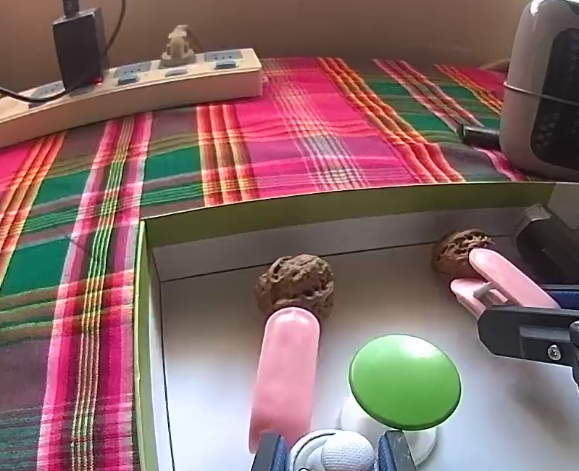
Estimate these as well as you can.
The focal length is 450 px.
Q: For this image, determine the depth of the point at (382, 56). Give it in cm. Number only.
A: 53.4
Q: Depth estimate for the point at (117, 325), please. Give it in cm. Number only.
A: 17.5
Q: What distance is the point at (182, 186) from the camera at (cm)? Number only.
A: 25.5
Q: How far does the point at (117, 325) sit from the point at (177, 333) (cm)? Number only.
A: 2.8
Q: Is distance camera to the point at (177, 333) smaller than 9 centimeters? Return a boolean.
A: False
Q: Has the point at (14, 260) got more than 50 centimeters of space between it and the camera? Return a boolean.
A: False
